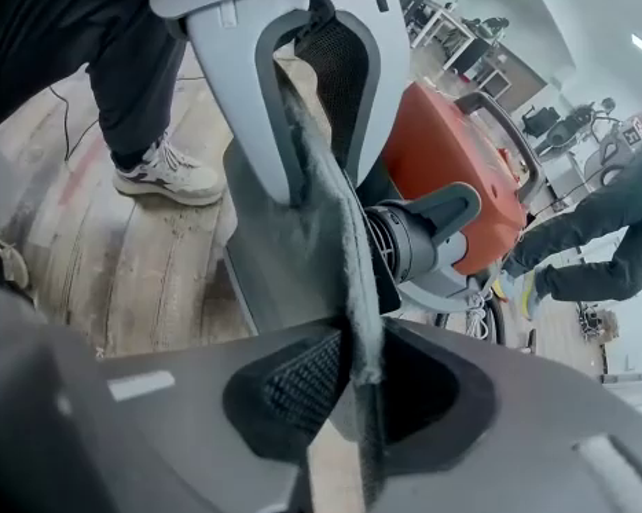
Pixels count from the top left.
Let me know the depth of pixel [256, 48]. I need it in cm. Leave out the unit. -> 5.6
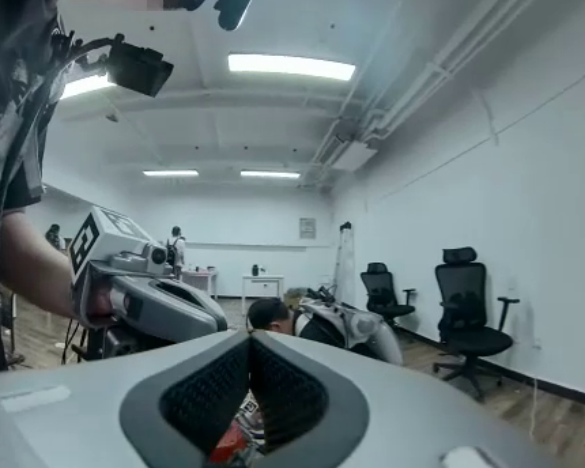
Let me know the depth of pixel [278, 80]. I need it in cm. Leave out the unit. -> 264.7
